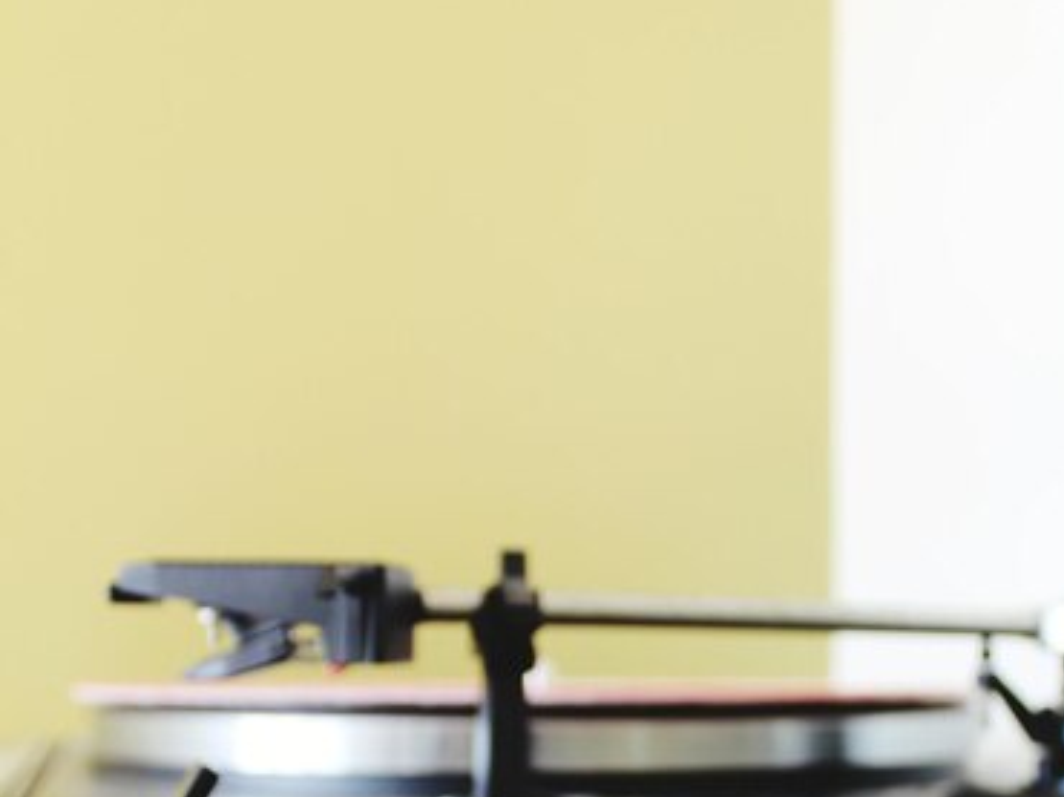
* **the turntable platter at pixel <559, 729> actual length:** 0.285 m
